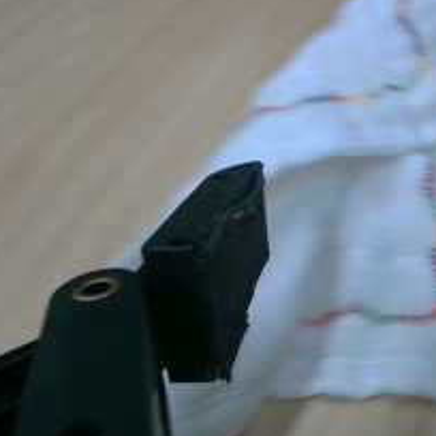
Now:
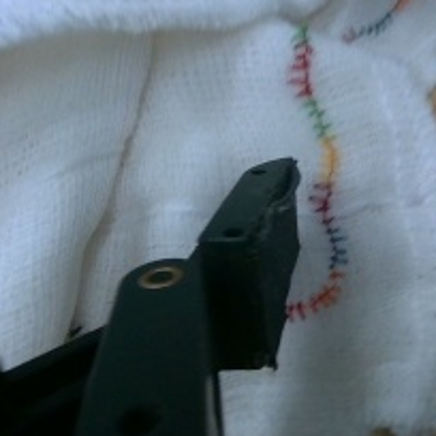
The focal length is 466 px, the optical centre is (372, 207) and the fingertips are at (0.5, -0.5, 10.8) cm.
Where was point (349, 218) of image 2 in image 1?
out of view
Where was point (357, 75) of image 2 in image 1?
out of view
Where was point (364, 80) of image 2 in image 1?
out of view
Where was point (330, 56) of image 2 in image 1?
out of view
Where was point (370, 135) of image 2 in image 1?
out of view
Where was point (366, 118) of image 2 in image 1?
out of view
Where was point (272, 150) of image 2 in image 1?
[410, 226]
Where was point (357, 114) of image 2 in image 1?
out of view
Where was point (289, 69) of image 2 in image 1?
[420, 180]
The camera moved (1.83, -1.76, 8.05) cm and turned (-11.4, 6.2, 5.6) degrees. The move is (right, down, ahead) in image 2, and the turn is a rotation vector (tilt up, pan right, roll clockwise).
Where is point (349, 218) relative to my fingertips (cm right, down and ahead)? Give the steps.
Match in image 1: out of view, so can't triangulate
Depth by eye: about 11.4 cm
Right of the camera = (x - centre x) * depth / focal length = (349 - 372) * 11.4 / 466 = -0.6 cm
Down from the camera = (y - centre y) * depth / focal length = (218 - 207) * 11.4 / 466 = 0.3 cm
From the fingertips = (right, down, depth) - fingertips = (-0.6, 0.3, 11.4) - (0.5, -0.5, 10.8) = (-1.1, 0.8, 0.6) cm
Between the fingers? yes
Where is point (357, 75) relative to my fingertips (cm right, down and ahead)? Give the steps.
Match in image 1: out of view, so can't triangulate
Depth by eye: about 11.8 cm
Right of the camera = (x - centre x) * depth / focal length = (357 - 372) * 11.8 / 466 = -0.4 cm
Down from the camera = (y - centre y) * depth / focal length = (75 - 207) * 11.8 / 466 = -3.3 cm
From the fingertips = (right, down, depth) - fingertips = (-0.4, -3.3, 11.8) - (0.5, -0.5, 10.8) = (-0.9, -2.8, 1.0) cm
Between the fingers? no
